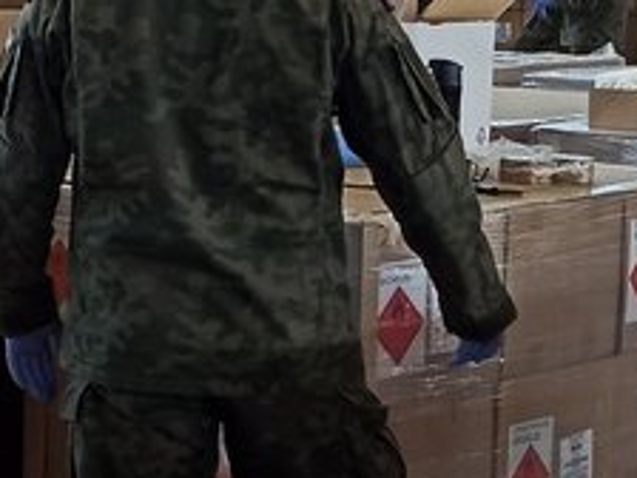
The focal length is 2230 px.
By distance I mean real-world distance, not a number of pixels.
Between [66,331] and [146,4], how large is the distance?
0.55 metres

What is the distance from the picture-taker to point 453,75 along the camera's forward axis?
459 centimetres

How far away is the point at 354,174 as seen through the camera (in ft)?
14.4

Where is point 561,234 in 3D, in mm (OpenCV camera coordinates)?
(429, -8, 4187)

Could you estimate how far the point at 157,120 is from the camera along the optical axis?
3.43 metres

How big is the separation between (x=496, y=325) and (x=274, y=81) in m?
0.52

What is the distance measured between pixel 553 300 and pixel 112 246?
1.02 m

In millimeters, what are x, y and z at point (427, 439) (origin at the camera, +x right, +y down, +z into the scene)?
(183, 345, 3948)

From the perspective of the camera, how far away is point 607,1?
10.8 meters

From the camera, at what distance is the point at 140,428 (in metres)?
3.51

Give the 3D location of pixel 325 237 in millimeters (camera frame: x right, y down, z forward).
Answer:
(9, -2, 3529)

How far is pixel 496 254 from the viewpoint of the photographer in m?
4.03

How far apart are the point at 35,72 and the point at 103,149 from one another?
187mm

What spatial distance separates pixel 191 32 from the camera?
3419mm

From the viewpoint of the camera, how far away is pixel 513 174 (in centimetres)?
430

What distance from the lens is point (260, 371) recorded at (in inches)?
136
